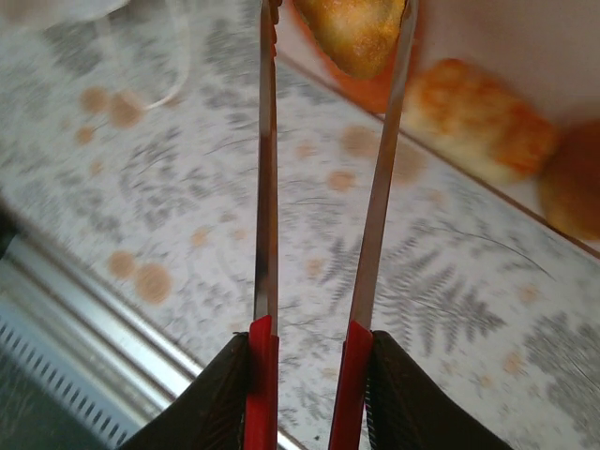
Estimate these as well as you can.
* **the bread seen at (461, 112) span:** 11.3 centimeters
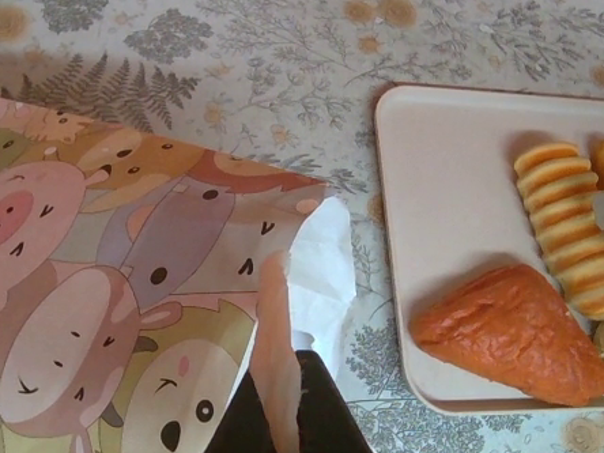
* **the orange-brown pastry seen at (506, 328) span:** 12.0 centimeters
